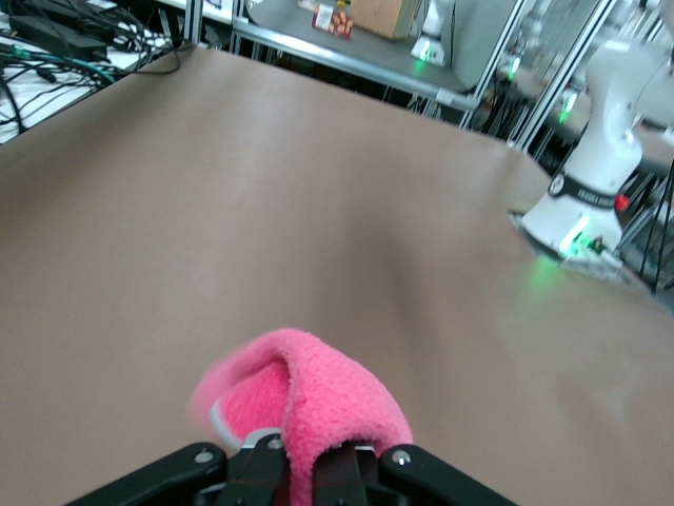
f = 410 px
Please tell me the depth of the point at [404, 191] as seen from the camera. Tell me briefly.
89.6 centimetres or so.

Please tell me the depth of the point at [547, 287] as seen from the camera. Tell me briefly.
74.3 centimetres or so.

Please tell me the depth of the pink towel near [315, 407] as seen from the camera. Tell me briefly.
12.4 centimetres or so.

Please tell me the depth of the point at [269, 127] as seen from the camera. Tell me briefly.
94.6 centimetres or so.

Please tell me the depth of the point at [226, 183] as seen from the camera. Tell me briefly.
69.7 centimetres or so.

